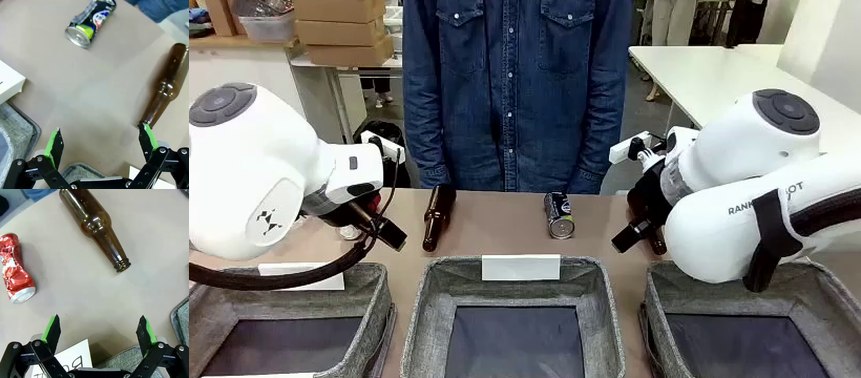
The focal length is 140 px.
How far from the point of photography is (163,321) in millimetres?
224

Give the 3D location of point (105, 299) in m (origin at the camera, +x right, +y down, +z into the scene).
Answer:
(0.020, 0.027, 0.241)

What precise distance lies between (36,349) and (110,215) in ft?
0.839

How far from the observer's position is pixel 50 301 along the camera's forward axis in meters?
0.252

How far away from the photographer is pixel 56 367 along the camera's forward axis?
0.071 metres

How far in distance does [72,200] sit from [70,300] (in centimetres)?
17.5

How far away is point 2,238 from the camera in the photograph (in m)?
0.224

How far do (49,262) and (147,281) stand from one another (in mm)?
182

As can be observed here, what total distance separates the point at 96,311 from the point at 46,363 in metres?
0.171

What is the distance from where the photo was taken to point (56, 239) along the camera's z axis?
26.4 centimetres

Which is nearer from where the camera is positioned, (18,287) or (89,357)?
(89,357)

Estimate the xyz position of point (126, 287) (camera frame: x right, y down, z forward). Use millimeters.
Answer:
(55, 7, 238)

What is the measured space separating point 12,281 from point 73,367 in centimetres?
17.1

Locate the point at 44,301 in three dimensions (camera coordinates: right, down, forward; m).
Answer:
(-0.093, 0.033, 0.254)

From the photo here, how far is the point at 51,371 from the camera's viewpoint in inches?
2.68

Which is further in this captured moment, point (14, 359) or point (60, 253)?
point (60, 253)

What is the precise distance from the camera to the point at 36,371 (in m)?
0.219

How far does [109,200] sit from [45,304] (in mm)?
242

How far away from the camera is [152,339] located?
0.100 m

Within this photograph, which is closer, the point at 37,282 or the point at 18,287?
the point at 18,287

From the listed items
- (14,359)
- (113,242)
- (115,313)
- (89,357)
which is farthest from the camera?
(115,313)

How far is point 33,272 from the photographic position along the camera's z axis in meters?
0.262

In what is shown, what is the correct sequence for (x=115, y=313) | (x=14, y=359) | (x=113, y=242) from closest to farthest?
(x=14, y=359)
(x=113, y=242)
(x=115, y=313)
